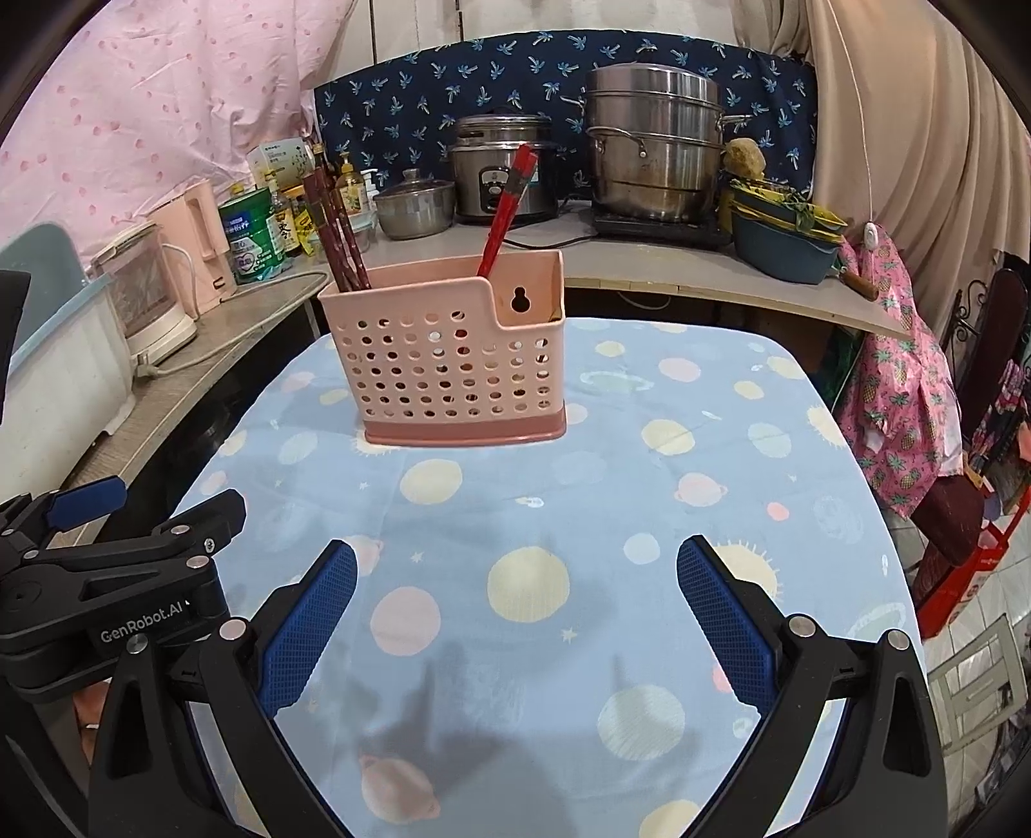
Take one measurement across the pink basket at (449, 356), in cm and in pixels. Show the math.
True size ≈ 15.9 cm
Opposite edges: (438, 259), (454, 446)
Apparent size = √((454 - 438)² + (446 - 259)²) = 188 px
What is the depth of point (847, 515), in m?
0.244
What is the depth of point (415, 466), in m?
0.327
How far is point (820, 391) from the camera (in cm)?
70.7
